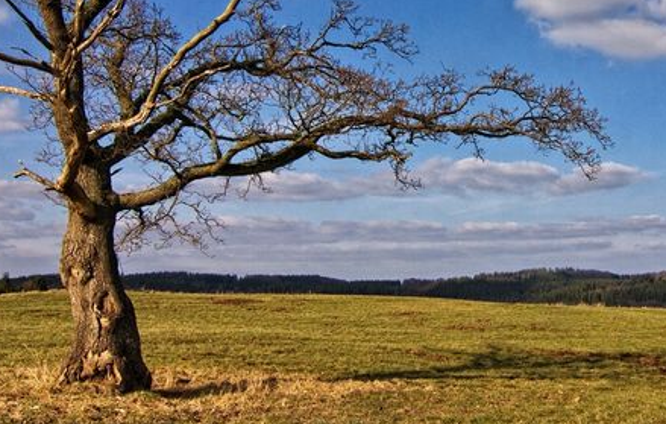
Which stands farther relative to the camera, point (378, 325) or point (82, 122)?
point (378, 325)

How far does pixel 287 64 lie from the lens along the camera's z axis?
662 inches

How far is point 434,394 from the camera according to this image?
59.0 ft

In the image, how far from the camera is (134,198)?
1727 cm

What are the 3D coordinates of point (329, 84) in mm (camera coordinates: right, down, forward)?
(-37, -2725, 16688)

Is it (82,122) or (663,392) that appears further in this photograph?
(663,392)

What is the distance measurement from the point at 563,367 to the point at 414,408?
29.8ft

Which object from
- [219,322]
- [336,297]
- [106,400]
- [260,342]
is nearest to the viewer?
[106,400]

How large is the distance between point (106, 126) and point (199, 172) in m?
2.13

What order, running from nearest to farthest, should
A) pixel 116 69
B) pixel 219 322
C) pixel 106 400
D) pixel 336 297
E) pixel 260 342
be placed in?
pixel 106 400
pixel 116 69
pixel 260 342
pixel 219 322
pixel 336 297

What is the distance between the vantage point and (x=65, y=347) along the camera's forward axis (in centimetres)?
2573

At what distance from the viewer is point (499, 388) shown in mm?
19216

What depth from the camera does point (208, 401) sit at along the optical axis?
16.0m

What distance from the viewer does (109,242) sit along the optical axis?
1725 centimetres

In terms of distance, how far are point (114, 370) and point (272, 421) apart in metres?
3.84

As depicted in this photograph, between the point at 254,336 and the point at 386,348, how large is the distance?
510 centimetres

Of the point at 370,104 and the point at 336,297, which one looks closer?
the point at 370,104

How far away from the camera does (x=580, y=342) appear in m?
31.6

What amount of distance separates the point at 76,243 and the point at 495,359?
541 inches

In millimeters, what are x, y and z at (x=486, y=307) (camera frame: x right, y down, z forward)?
(9432, 5746, 48148)

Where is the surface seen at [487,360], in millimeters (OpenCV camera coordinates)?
(4877, 4568, 24790)

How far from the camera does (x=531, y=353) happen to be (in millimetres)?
27296

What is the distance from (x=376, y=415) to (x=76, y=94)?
8517mm
